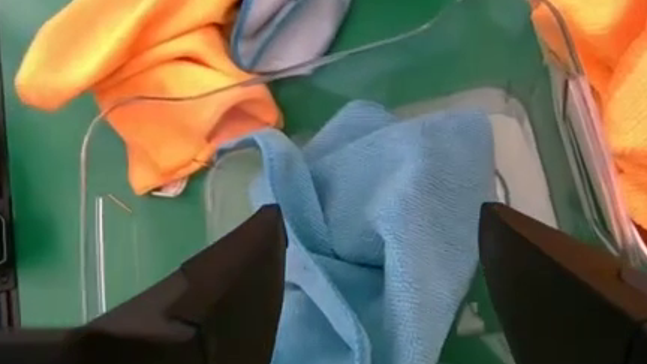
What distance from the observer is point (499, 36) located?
303 mm

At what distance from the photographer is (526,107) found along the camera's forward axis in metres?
0.291

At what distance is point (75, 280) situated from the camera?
1.281 ft

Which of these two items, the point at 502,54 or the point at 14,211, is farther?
the point at 14,211

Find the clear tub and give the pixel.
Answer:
(304, 122)

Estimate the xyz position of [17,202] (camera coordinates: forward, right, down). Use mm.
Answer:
(427, -266, 18)

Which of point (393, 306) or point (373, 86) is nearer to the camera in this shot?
point (393, 306)

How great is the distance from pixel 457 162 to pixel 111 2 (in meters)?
0.274

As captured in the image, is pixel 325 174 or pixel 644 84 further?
pixel 325 174

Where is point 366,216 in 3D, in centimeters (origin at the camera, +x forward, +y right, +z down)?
(23.5, 2.1, 1.6)

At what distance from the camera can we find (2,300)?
1.354 ft

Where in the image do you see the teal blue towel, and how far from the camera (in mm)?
[372, 228], 230 mm

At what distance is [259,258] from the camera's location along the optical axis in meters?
0.084

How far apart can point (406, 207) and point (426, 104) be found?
110mm

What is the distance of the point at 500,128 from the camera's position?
29.5 centimetres

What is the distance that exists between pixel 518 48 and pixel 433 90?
2.30 inches

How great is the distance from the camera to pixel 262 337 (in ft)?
0.286

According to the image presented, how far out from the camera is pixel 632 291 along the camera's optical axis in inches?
2.59
